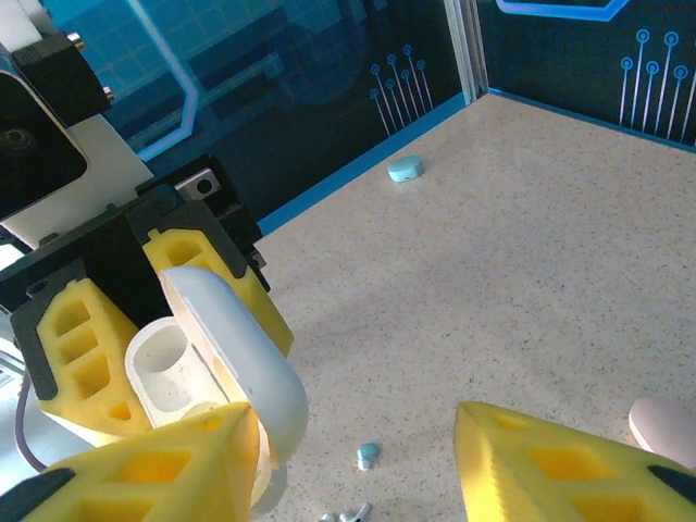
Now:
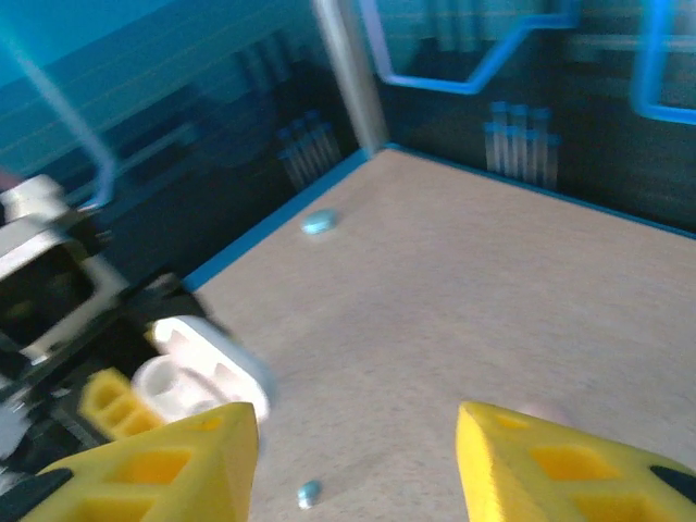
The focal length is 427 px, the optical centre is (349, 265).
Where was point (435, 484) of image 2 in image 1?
hidden
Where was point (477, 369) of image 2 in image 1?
[577, 348]
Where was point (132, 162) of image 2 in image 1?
[217, 93]
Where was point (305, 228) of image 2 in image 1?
[389, 175]
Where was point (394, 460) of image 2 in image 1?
hidden
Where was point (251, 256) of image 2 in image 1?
[330, 201]
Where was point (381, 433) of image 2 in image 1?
[453, 404]
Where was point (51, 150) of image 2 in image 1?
[140, 76]
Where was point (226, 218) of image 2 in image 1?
[307, 159]
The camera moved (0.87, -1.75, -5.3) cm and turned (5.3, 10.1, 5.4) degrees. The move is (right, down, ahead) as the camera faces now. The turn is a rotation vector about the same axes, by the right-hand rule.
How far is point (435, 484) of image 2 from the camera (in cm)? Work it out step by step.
Same point in image 1: hidden, so can't triangulate
Depth by eye ≈ 43.6 cm
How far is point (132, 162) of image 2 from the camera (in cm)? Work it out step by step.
Same point in image 1: (217, 93)
Lens distortion: small
With the camera's turn undone = (217, 93) rotated by (-5.3, -10.1, -5.4) degrees = (120, 143)
Shift in y = 143 - 162 = -19 px
Pixels from centre = 143 - 265 = -122 px
Depth = (focal length * move down - pixels from centre * move ahead) / shift = (427 * (-1.75) - (-122) * (-5.3)) / (-19) = (-747.25 - 646.6) / (-19) = -1393.85 / (-19) = 73.4 cm
